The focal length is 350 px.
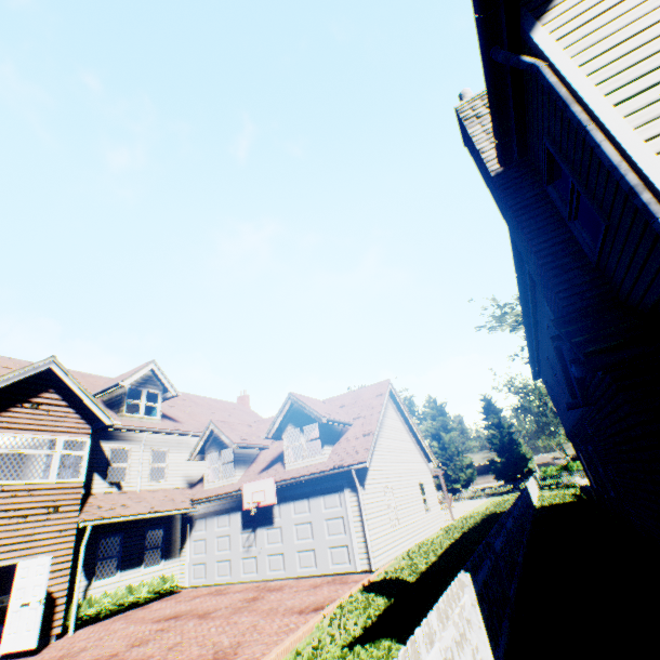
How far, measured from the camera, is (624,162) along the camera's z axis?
2994 mm

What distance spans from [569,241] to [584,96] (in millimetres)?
2143

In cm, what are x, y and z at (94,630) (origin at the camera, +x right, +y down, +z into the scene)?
(-773, 986, 1156)

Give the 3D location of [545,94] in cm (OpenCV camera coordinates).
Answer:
(257, -280, 406)

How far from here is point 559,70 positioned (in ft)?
11.4

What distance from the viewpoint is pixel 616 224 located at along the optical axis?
3.69m

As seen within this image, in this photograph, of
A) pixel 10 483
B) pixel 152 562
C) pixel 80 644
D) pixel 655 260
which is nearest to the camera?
pixel 655 260

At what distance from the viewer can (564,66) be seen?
3.48 metres

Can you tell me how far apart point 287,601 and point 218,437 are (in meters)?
9.00

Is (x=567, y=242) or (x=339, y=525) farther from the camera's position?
(x=339, y=525)

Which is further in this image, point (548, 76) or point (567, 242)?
point (567, 242)

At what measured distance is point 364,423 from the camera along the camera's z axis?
1603 centimetres

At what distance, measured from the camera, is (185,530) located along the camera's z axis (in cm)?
1687

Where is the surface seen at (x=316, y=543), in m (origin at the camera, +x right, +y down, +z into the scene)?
(-0.52, 8.25, 13.51)

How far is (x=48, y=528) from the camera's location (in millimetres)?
11859

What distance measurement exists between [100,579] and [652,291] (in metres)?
19.2

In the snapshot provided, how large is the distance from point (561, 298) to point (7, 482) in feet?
52.8

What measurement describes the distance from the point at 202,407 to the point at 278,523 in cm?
1254

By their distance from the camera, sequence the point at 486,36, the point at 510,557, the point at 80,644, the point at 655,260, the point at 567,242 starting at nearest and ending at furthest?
1. the point at 655,260
2. the point at 486,36
3. the point at 567,242
4. the point at 510,557
5. the point at 80,644

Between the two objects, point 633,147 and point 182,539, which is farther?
point 182,539

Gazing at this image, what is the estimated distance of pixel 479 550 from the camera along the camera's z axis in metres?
5.82

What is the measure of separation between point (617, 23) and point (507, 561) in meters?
9.25

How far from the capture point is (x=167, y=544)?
53.3ft
